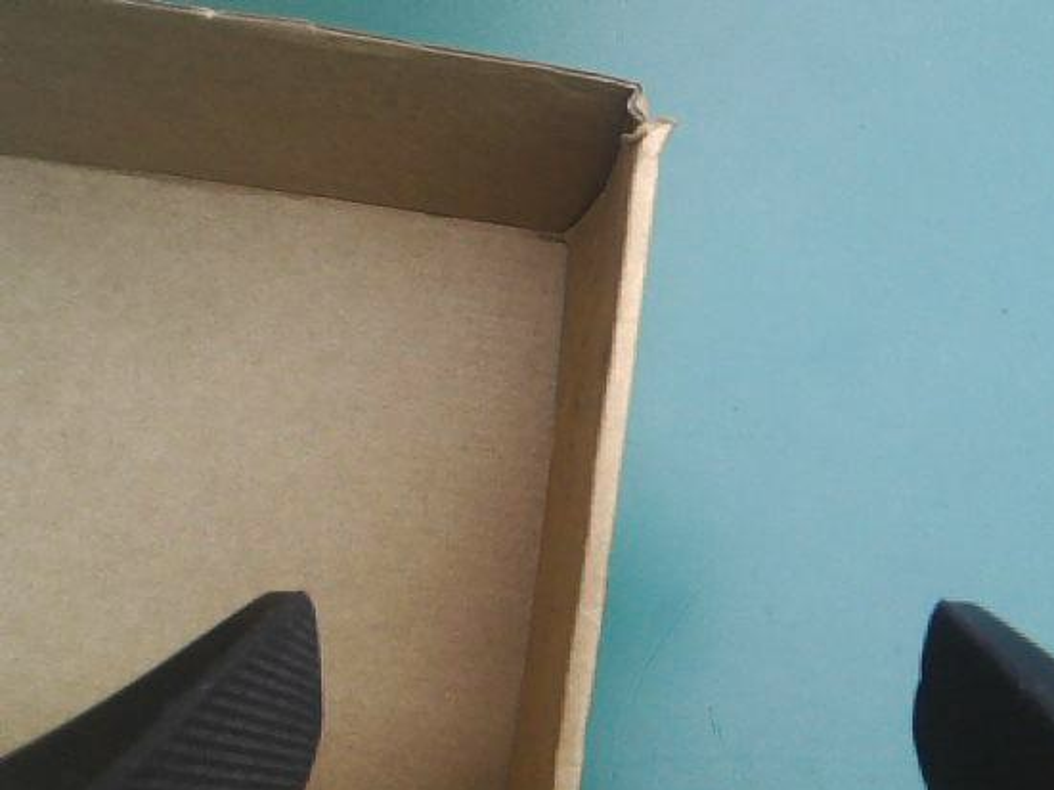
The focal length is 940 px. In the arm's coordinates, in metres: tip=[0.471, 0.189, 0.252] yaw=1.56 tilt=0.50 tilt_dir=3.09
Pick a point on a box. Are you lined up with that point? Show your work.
Box: pixel (320, 268)
Spot straight below the gripper: (599, 597)
Error right in the picture ≈ -0.082 m
Error up in the picture ≈ 0.092 m
Picture right, in the arm's axes = (cos(yaw), sin(yaw)) = (cos(1.56), sin(1.56)) = (0.011, 1.000)
Picture up, in the arm's axes = (-sin(yaw), cos(yaw)) = (-1.000, 0.011)
Move = error right × picture right + error up × picture up = -0.082 × (0.011, 1.000) + 0.092 × (-1.000, 0.011) = (-0.093, -0.081) m
New position = tip + move = (0.471, 0.189) + (-0.093, -0.081) = (0.378, 0.108) m
Distance to move = √((-0.093)² + (-0.081)²) = 0.123 m
Lined up (within 0.02 m)? 0.123 ≥ 0.02, so no
